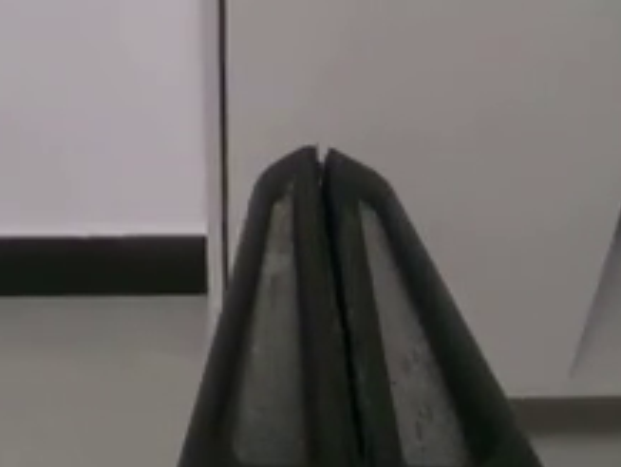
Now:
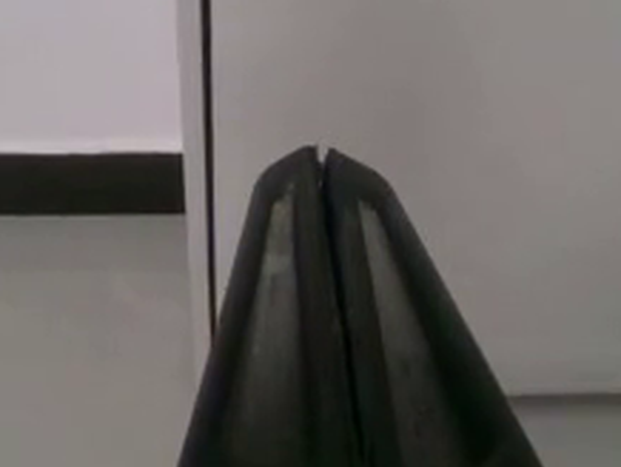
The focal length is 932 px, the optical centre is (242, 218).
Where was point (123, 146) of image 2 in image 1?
[152, 229]
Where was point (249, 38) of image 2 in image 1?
[265, 69]
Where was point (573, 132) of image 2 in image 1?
[502, 145]
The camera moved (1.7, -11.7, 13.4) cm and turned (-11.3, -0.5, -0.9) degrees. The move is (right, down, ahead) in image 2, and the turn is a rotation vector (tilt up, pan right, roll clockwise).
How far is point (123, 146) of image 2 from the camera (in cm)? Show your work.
Same point in image 1: (152, 229)
Lens distortion: small
Corrected for the turn = (152, 229) rotated by (11.3, 0.5, 0.9) degrees = (160, 42)
Disparity in y = 42 - 146 = -104 px
Pixels from centre = 42 - 218 = -176 px
Depth = (focal length × move down - pixels from centre × move ahead) / disparity = (932 × (-11.7) - (-176) × 13.4) / (-104) = (-10904.4 - (-2358.4)) / (-104) = -8546 / (-104) = 82.2 cm
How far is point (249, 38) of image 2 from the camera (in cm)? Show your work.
Same point in image 1: (265, 69)
Lens distortion: small
Corrected for the turn = (265, 69) rotated by (11.3, 0.5, 0.9) degrees = (279, -128)
Disparity in y = -128 - 38 = -166 px
Pixels from centre = -128 - 218 = -346 px
Depth = (focal length × move down - pixels from centre × move ahead) / disparity = (932 × (-11.7) - (-346) × 13.4) / (-166) = (-10904.4 - (-4636.4)) / (-166) = -6268 / (-166) = 37.8 cm
